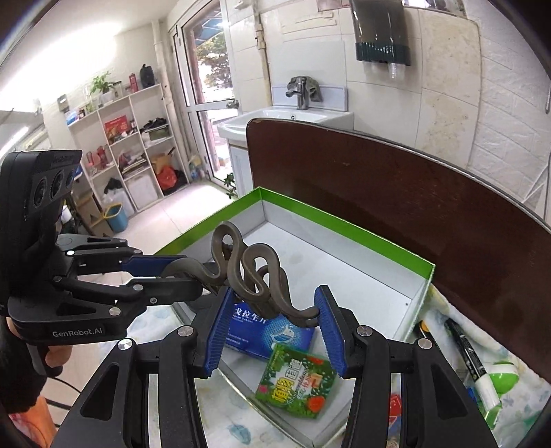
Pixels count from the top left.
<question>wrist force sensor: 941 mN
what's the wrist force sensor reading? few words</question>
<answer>941 mN</answer>
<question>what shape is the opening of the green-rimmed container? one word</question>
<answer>rectangular</answer>
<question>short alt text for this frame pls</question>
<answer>Black gripper over an open bin</answer>
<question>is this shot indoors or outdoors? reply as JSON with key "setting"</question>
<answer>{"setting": "indoors"}</answer>
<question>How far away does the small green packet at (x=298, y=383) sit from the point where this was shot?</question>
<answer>about 14.9 cm</answer>
